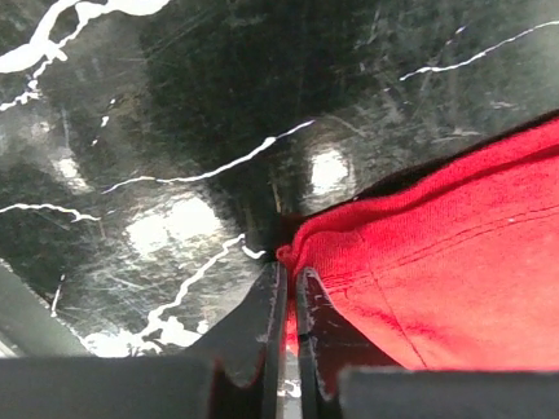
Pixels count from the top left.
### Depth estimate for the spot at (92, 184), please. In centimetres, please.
Around 13 cm

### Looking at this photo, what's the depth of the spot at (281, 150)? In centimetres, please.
Around 13 cm

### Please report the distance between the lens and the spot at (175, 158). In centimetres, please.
Around 12 cm

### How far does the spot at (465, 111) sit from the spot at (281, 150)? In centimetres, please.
Around 5 cm

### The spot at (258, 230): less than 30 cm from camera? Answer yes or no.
Yes

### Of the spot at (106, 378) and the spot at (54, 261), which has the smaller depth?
The spot at (106, 378)

